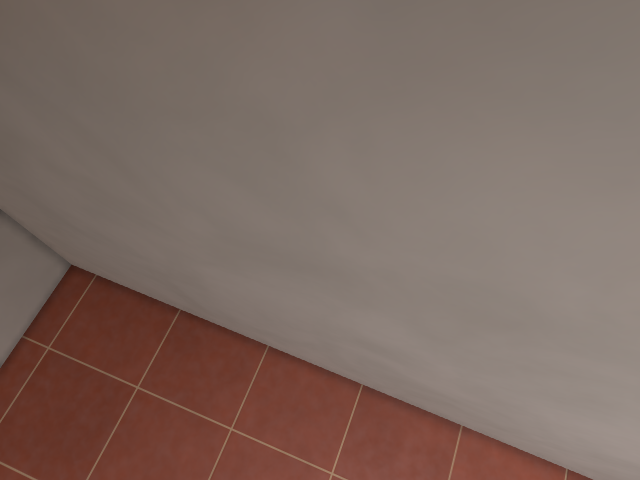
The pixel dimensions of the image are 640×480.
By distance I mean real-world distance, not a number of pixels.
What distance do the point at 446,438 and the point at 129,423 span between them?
124.2cm

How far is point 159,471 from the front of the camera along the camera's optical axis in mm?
1666

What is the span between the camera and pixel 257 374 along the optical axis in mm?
1824

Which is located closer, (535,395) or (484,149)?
(484,149)

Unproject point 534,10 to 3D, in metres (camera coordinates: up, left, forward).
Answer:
(0.153, -0.143, 0.295)

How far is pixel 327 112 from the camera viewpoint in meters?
0.461

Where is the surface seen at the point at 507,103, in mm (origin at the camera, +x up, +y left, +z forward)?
(113, -155, 367)

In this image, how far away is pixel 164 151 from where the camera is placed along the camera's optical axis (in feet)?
2.230

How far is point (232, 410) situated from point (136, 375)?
0.421 m

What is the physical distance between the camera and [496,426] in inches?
60.16

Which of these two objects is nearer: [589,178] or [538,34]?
[538,34]

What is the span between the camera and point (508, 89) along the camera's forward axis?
13.97 inches

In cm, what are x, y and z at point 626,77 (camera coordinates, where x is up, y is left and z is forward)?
(11.4, -21.4, 31.1)

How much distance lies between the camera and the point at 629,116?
0.335 metres

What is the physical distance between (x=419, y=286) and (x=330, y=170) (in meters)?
0.304

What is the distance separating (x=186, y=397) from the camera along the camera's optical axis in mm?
1778

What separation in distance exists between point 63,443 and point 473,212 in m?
1.839

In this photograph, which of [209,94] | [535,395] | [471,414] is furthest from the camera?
[471,414]

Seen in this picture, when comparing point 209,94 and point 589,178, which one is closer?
point 589,178

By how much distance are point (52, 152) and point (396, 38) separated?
776 mm

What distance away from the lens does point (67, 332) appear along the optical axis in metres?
1.871

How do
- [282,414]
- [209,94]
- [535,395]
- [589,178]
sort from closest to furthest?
[589,178], [209,94], [535,395], [282,414]

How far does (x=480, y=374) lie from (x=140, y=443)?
1.330 metres
